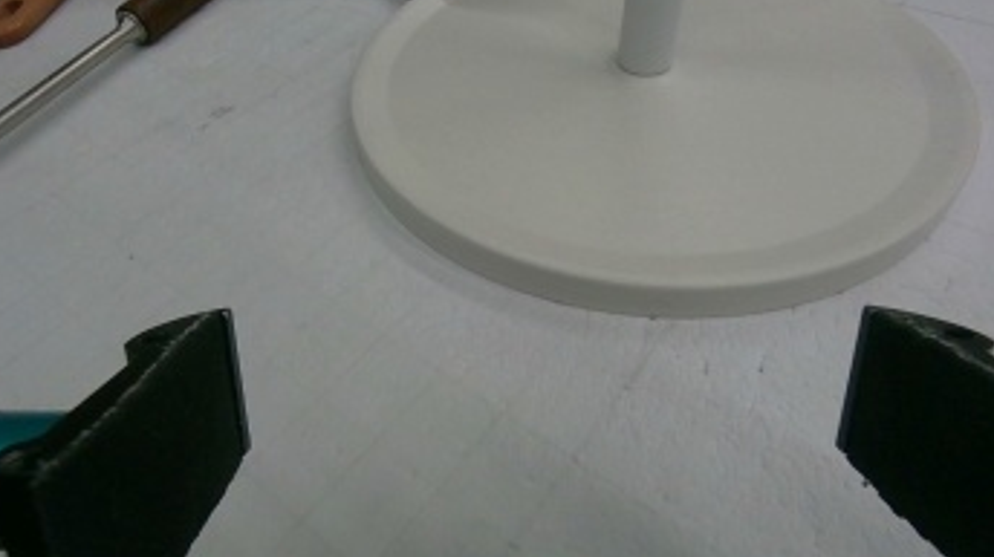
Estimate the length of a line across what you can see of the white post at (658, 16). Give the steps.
Physical size: about 1.7 cm
Opposite edges: (626, 12), (678, 19)
Size in pixels = sqrt((678 - 626)^2 + (19 - 12)^2) = 52 px
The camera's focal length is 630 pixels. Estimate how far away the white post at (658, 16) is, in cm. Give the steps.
Depth = focal length * physical size / size in pixels = 630 * 1.7 / 52 = 20.6 cm
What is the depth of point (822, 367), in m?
0.151
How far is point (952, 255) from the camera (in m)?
0.170
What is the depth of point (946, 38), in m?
0.236
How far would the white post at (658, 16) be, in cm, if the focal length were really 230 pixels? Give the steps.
Depth = focal length * physical size / size in pixels = 230 * 1.7 / 52 = 7.5 cm
